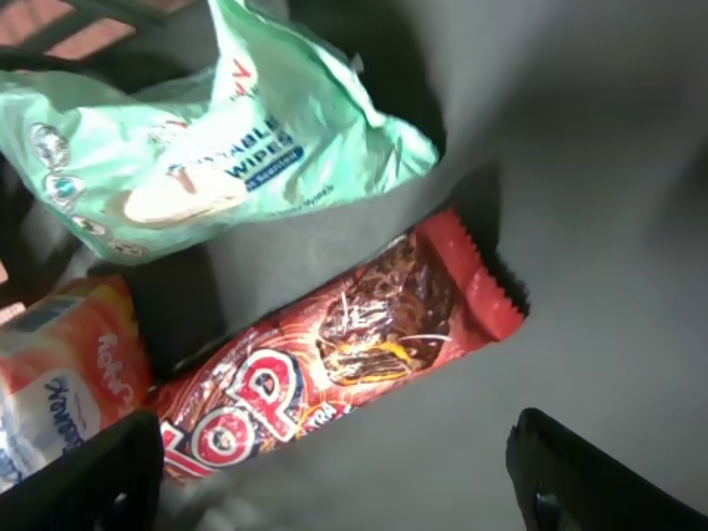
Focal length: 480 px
So how far away from us is point (245, 266) in this picture? Reply in plain English. The depth is 17.8 centimetres.
Figure out whether point (645, 369) or point (67, 463) is nearer the camera. Reply in plain English. Looks like point (67, 463).
Please tell me the depth of point (136, 183) as seen from the camera. Reply in plain English. It's roughly 13.2 centimetres from the lens.
the depth at point (457, 276)? Reply in plain English. I'd estimate 14.6 centimetres.
Can you tell how far point (602, 80) is from the camera? Reply in plain English. 13.1 centimetres from the camera.
Estimate the camera's range to point (663, 289). Reply in plain English. It's about 14.5 centimetres away.
